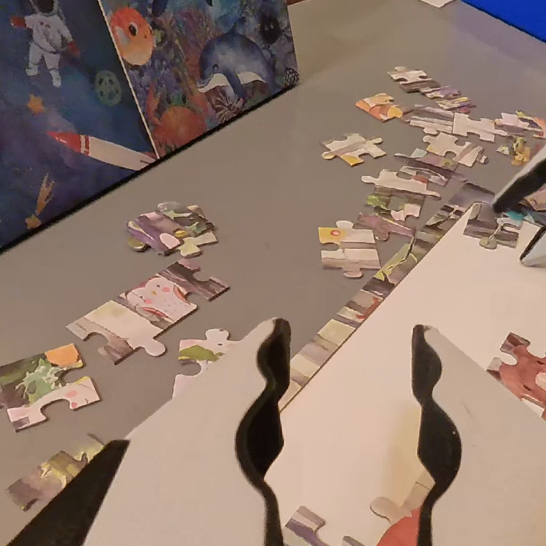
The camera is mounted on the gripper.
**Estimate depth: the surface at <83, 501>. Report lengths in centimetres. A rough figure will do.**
Depth: 8 cm.

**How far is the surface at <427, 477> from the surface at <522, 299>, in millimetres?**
127 mm or so.

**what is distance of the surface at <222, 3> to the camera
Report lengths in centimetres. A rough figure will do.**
Somewhere near 39 cm.

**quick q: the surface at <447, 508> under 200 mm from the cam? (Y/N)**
Y

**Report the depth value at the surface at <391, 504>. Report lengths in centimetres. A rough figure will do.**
19 cm, roughly.

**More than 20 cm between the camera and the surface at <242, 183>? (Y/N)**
Y

